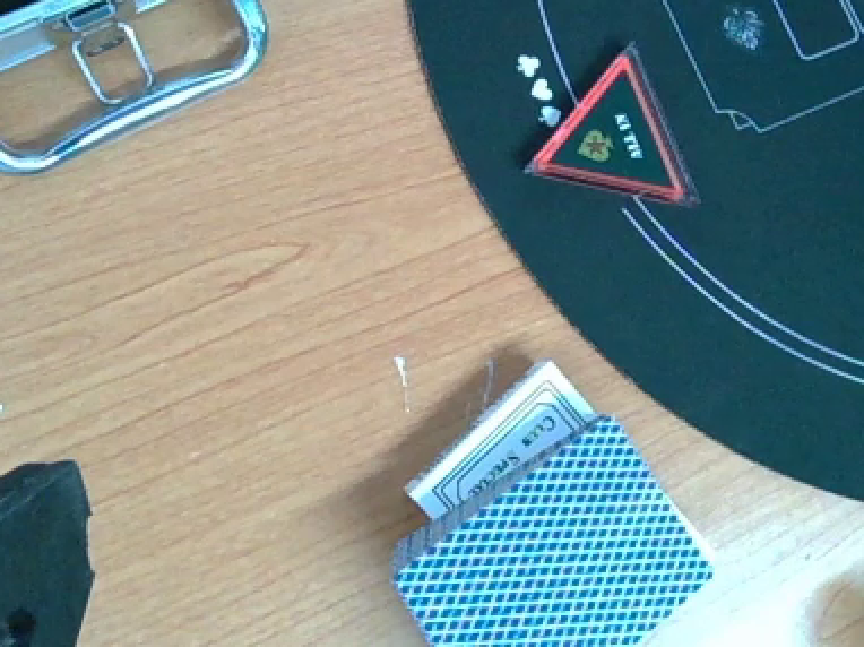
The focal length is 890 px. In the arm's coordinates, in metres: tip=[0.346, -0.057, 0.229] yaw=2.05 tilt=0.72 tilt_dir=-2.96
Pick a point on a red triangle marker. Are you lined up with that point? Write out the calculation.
Red triangle marker: at (616, 139)
Going straight down, the gripper lands at: (335, 453)
Gap right in the picture ≈ 0.102 m
Gap up in the picture ≈ 0.117 m
Picture right, in the arm's axes = (cos(yaw), sin(yaw)) = (cos(2.05), sin(2.05)) = (-0.461, 0.887)
Picture up, in the arm's axes = (-sin(yaw), cos(yaw)) = (-0.887, -0.461)
Move = gap right × picture right + gap up × picture up = 0.102 × (-0.461, 0.887) + 0.117 × (-0.887, -0.461) = (-0.151, 0.037) m
Target = tip + move = (0.346, -0.057) + (-0.151, 0.037) = (0.195, -0.020) m
Length of the move = √((-0.151)² + 0.037²) = 0.155 m
Lined up (within 0.02 m)? 0.155 ≥ 0.02, so no
